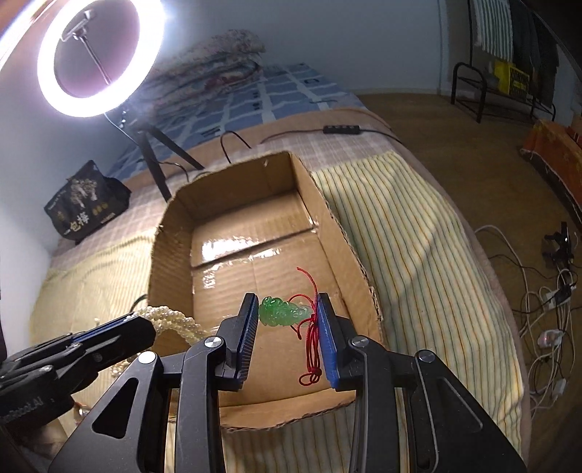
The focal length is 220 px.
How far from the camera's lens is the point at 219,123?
60.8cm

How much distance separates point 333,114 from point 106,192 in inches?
21.14

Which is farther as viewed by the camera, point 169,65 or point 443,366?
point 169,65

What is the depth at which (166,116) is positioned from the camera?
0.880 m

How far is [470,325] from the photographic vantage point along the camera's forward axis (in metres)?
0.149

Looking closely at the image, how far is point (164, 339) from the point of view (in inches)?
6.51

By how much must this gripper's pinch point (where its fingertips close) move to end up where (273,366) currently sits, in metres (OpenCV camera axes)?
(-0.012, 0.071, 0.044)

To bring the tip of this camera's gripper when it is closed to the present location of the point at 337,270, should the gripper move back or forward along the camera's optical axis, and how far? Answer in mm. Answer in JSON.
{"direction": "forward", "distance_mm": 70}

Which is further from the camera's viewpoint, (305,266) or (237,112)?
(237,112)

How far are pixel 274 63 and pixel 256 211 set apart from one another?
1.437 meters

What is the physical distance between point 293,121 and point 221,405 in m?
0.515

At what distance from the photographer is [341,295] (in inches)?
7.77

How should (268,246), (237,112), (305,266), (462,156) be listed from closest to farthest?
1. (305,266)
2. (268,246)
3. (237,112)
4. (462,156)

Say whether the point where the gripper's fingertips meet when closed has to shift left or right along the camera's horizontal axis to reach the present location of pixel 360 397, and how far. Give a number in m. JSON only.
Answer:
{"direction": "right", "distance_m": 0.022}

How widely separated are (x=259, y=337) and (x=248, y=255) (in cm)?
9.5

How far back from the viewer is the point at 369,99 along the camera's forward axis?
1261 millimetres

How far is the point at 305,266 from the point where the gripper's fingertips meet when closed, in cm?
10.0

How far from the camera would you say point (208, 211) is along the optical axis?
0.296 metres

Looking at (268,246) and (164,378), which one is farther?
(268,246)

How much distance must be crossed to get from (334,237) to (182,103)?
1.096 m

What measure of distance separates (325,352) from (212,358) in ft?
0.147

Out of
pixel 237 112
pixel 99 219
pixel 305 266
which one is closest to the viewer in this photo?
pixel 305 266

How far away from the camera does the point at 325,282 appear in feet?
0.693

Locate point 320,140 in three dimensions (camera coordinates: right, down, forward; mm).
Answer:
(62, -186, 378)

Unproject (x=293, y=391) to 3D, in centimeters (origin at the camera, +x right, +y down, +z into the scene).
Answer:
(0.6, 12.5, 15.8)

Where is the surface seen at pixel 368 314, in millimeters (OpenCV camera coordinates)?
(56, 50, 141)

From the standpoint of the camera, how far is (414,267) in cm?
19.7
